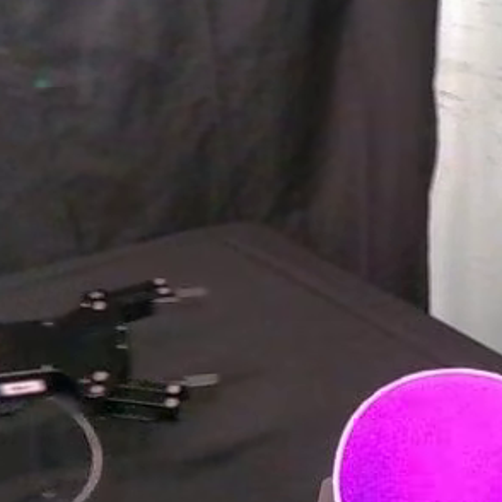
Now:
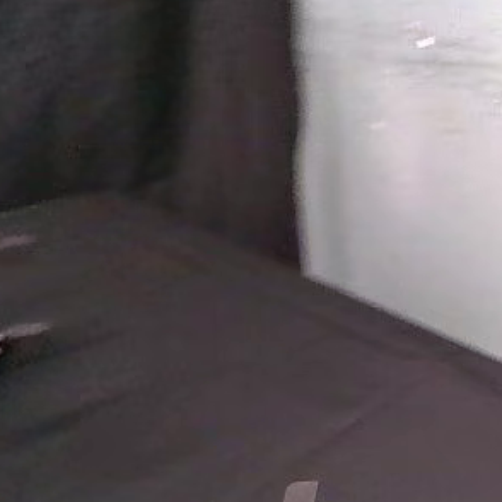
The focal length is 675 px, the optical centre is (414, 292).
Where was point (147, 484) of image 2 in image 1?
out of view
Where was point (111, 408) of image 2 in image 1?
[261, 446]
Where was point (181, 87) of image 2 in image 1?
[324, 126]
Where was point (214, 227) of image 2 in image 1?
[344, 257]
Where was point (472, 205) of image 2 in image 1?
out of view
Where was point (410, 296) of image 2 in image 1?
out of view
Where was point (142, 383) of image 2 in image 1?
[288, 423]
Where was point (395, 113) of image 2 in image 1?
out of view
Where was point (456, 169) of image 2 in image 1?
out of view
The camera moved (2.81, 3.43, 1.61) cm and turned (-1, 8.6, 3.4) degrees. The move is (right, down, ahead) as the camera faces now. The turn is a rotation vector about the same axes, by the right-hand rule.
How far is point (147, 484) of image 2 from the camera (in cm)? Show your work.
Same point in image 1: out of view, so can't triangulate
Depth by eye ≈ 39.0 cm
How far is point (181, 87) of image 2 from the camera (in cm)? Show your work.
Same point in image 1: (324, 126)
Lens distortion: small
With the camera's turn undone = (324, 126) rotated by (1, -8.6, -3.4) degrees = (207, 117)
Parallax in y = 117 − 87 = 30 px
Pixels from centre = 117 − 292 = -175 px
Depth = (focal length × move down − pixels from centre × move ahead) / parallax = (675 × 3.43 − (-175) × 1.61) / 30 = (2315.25 − (-281.75)) / 30 = 2597 / 30 = 86.6 cm
